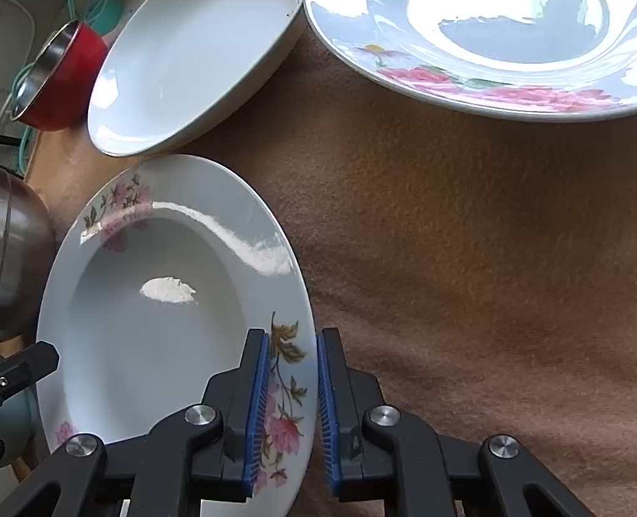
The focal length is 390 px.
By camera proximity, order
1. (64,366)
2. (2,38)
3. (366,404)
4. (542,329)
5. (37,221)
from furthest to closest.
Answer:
(2,38), (37,221), (64,366), (542,329), (366,404)

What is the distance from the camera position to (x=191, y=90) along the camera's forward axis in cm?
21.0

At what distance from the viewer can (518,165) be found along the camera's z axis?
0.120 m

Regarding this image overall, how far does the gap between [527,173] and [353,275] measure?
0.072 m

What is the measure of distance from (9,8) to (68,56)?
40.2cm

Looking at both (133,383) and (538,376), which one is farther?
(133,383)

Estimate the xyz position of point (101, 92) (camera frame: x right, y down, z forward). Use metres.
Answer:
(-0.151, -0.115, 0.223)

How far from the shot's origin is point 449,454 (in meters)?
0.073

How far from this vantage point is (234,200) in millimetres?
145

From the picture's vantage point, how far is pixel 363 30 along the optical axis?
0.429 ft

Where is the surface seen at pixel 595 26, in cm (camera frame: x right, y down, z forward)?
(11.9, -9.4, 11.0)

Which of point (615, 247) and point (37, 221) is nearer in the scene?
point (615, 247)

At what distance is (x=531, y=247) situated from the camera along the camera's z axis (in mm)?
114

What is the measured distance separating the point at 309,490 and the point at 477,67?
0.172m

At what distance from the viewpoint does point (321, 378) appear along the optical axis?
106 mm

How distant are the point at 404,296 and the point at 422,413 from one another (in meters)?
0.040

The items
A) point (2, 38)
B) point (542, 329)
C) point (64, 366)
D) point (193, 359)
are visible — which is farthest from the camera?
point (2, 38)

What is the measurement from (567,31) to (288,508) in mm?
208

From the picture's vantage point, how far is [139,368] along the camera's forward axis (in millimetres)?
180

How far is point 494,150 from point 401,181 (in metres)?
0.037

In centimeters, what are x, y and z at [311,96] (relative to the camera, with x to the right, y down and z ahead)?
(-0.2, -7.3, 16.6)

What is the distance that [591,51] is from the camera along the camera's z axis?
0.109 metres
